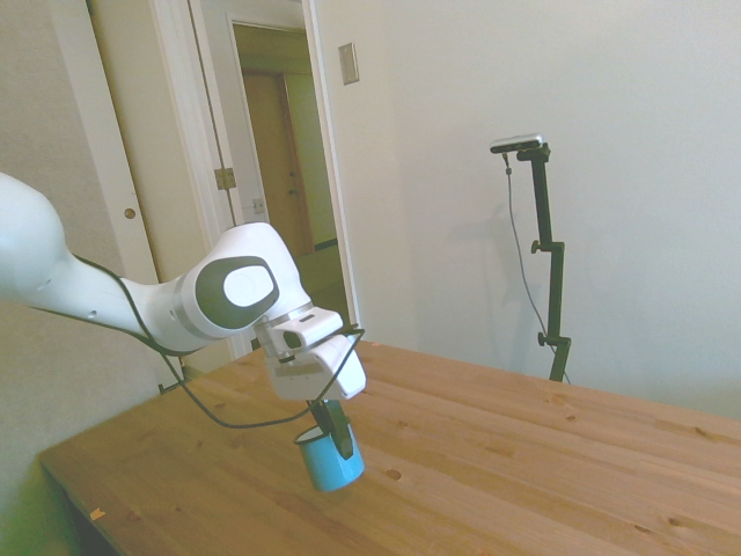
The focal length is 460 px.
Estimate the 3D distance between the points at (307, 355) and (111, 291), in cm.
24.3
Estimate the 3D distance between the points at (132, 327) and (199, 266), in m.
0.12
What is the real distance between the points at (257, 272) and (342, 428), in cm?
25.0
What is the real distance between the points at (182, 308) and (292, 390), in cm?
21.5
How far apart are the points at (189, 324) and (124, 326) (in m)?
0.09
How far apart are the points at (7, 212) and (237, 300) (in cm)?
22.3
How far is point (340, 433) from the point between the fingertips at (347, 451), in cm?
3.5
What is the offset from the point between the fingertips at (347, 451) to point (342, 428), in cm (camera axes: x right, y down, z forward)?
-0.7, -3.7, -1.4
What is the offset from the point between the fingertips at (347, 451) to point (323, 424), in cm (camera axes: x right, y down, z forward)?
-3.4, -3.8, -0.1
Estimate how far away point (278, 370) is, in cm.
68.3
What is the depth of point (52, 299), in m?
0.47
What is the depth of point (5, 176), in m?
0.40
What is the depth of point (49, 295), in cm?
45.7
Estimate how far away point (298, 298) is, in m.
0.61
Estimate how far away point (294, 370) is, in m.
0.64
